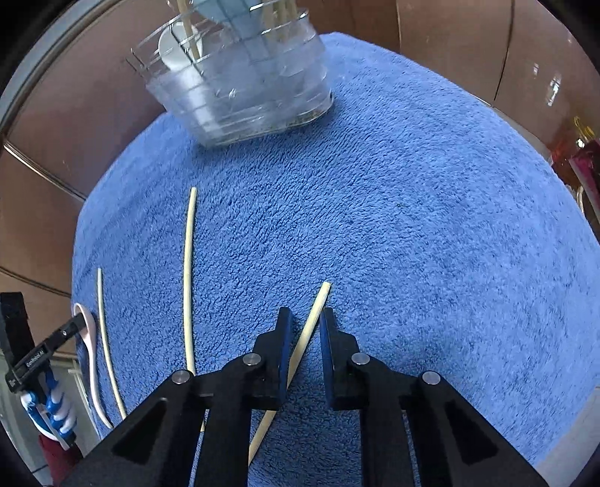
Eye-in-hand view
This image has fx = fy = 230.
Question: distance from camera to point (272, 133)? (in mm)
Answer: About 178 mm.

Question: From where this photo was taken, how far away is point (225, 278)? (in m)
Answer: About 0.151 m.

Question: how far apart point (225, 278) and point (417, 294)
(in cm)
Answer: About 12.2 cm.

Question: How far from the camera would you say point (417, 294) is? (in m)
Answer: About 0.117 m.

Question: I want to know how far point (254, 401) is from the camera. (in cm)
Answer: About 6.1 cm.

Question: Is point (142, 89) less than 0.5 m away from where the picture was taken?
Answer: Yep.

